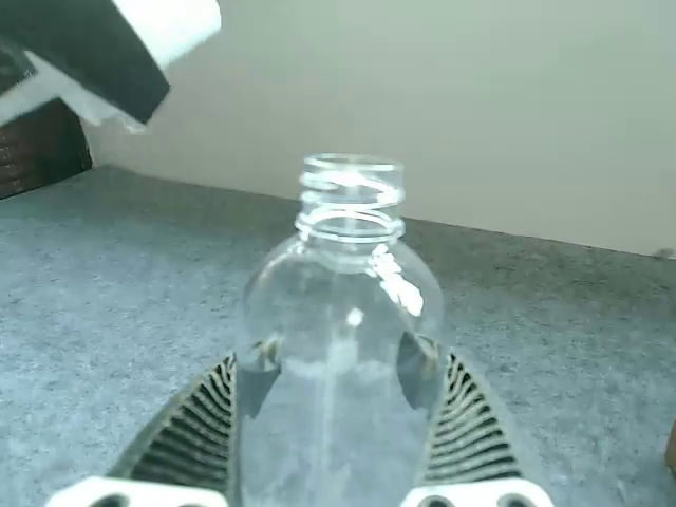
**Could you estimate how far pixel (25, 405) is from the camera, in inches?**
11.2 inches

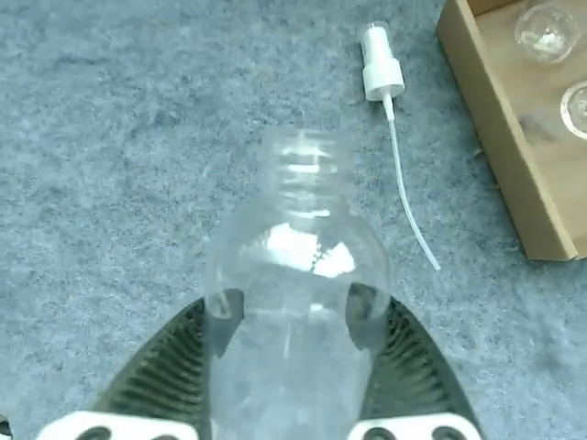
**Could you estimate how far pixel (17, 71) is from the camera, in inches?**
10.6 inches

